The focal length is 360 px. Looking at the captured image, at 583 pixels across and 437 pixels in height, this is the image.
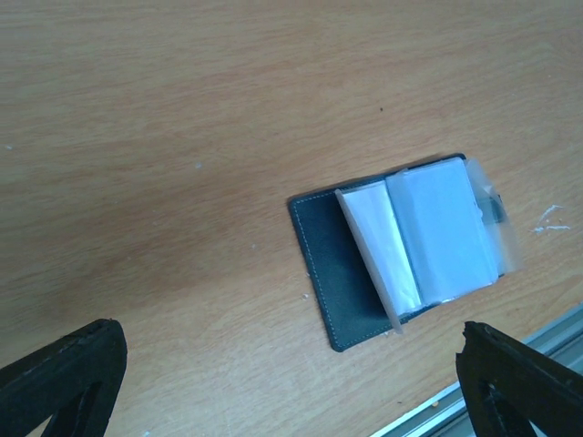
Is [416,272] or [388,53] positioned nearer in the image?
[416,272]

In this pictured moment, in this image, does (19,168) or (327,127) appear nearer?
(19,168)

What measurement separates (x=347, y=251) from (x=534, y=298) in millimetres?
177

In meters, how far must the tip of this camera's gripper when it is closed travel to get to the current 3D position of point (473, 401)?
0.05

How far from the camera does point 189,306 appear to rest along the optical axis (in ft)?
0.68

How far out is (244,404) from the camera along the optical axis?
209 mm

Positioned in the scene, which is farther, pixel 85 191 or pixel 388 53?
pixel 388 53

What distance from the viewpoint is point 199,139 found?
8.81 inches

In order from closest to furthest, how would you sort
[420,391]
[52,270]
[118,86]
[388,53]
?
[52,270] < [118,86] < [420,391] < [388,53]

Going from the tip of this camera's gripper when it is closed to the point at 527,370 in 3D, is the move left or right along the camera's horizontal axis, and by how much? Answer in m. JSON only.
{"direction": "right", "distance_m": 0.045}

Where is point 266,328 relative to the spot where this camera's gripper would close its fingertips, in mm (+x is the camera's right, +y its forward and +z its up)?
(-14, 124, -35)

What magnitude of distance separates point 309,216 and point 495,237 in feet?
0.48

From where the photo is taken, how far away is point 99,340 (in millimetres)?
83

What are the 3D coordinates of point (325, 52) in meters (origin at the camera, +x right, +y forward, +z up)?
(0.027, 0.263, 0.121)

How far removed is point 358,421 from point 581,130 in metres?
0.34

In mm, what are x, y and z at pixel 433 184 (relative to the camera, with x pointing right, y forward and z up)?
(104, 257, 23)

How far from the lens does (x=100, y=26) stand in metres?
0.21

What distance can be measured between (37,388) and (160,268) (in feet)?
0.47

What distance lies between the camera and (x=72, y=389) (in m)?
0.07

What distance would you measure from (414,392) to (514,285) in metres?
0.12

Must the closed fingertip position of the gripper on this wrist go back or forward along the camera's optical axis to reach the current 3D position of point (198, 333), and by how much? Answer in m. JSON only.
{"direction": "forward", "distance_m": 0.111}

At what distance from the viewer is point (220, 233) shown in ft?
0.72

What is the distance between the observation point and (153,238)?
20.7cm

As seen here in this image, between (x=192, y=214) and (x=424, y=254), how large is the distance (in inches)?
6.28

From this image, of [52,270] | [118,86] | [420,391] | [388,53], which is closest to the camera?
[52,270]

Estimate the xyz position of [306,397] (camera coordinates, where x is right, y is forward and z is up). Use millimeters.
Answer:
(11, 221, -113)

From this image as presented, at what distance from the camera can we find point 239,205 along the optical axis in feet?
0.74
